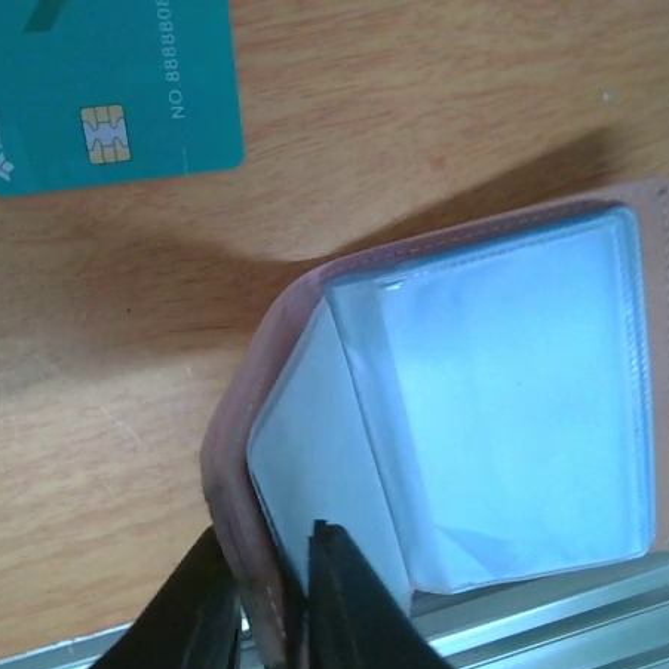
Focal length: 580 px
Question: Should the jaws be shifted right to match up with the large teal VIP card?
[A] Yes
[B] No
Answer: B

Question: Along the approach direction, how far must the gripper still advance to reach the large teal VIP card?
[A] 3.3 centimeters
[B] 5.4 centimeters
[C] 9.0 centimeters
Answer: B

